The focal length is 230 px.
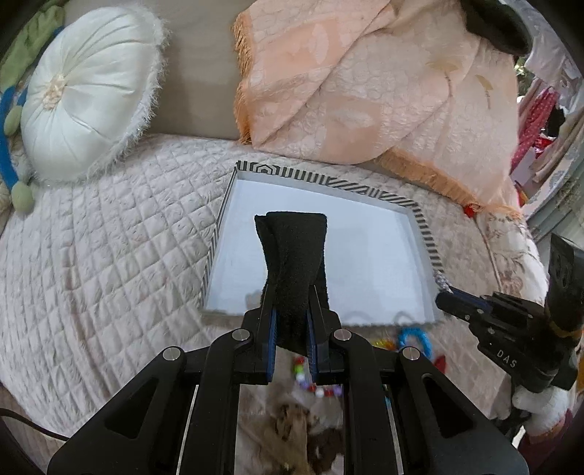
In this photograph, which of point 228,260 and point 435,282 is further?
point 435,282

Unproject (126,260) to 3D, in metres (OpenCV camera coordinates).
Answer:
(-0.209, 0.026, 0.233)

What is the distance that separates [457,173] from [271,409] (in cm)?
59.5

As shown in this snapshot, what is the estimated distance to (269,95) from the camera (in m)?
0.32

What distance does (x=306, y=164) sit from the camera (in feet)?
1.35

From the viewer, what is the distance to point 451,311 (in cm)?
15.9

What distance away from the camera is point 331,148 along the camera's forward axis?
1.308 feet

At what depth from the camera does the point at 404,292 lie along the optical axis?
11.51 inches

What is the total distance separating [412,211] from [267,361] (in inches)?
15.76

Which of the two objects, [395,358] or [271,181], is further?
[271,181]

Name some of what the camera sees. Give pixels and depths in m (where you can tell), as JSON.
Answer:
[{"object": "striped-rimmed tray", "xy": [329, 181], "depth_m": 0.348}, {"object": "folded black fuzzy band", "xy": [292, 248]}, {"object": "round white cushion", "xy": [80, 95]}, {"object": "peach fringed blanket", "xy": [365, 91], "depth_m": 0.322}, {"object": "leopard-print scrunchie", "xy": [288, 424], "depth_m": 0.169}, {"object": "blue ring", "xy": [414, 333]}]

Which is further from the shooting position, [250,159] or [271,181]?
[250,159]

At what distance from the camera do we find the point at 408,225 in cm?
37.7

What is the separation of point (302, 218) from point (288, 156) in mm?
298

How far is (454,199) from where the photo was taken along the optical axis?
495 mm

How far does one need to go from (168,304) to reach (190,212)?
134mm

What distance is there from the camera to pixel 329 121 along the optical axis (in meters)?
0.37

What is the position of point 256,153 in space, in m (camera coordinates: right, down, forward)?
(-0.063, -0.163, 0.403)
